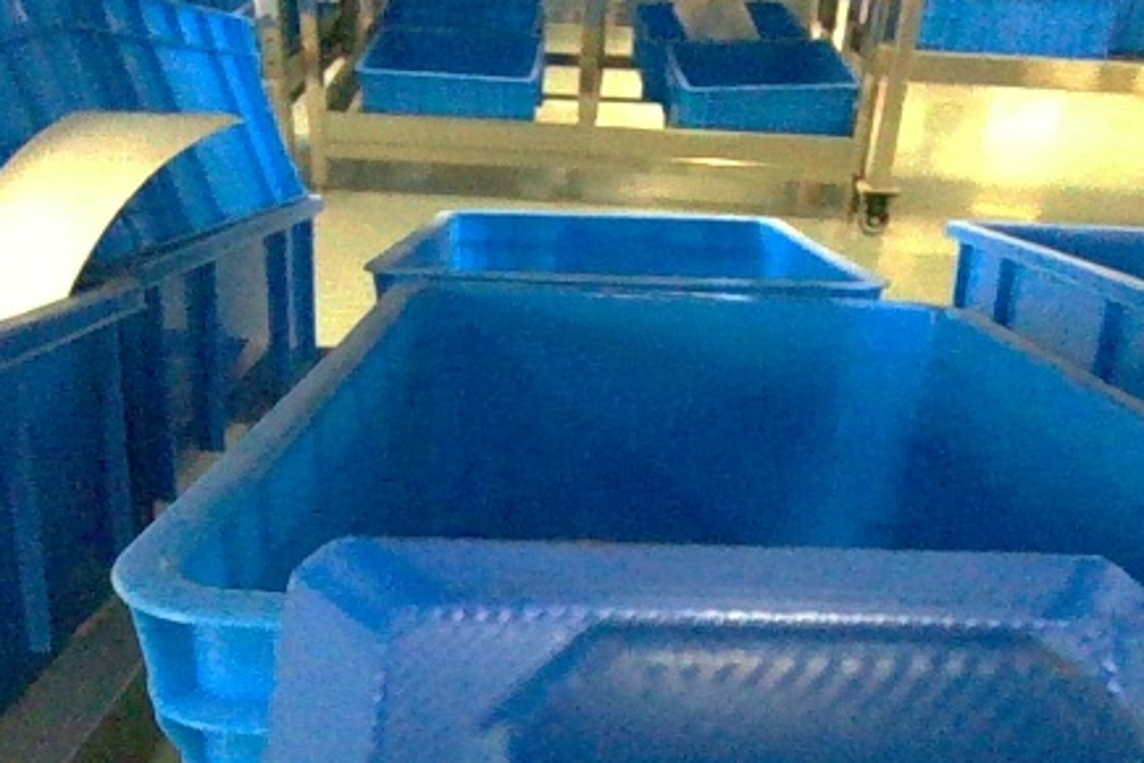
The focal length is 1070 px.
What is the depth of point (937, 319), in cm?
58.3
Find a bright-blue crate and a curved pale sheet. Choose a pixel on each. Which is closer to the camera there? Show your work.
Bright-blue crate: pixel (624, 251), depth ≈ 101.3 cm
Curved pale sheet: pixel (27, 238), depth ≈ 52.6 cm
Depths: 52.6 < 101.3
Closer to the camera: curved pale sheet
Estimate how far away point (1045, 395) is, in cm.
45.9
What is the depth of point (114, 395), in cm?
54.9
